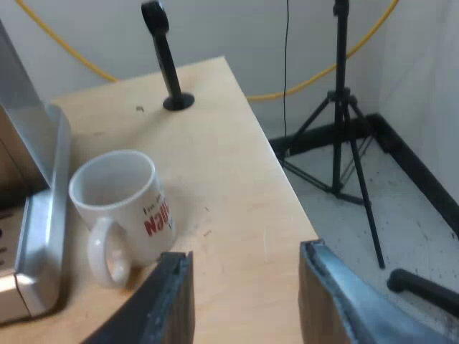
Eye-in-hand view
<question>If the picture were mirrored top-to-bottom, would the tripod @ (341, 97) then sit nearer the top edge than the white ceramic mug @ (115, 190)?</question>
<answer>no</answer>
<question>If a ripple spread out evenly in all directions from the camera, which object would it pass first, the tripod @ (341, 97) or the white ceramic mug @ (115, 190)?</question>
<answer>the white ceramic mug</answer>
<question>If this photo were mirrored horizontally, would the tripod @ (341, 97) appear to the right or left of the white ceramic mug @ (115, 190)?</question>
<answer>left</answer>
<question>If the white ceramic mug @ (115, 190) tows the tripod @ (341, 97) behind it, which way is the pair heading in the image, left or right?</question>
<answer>left</answer>
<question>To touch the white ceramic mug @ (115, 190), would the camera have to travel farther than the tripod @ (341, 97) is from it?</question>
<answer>no</answer>
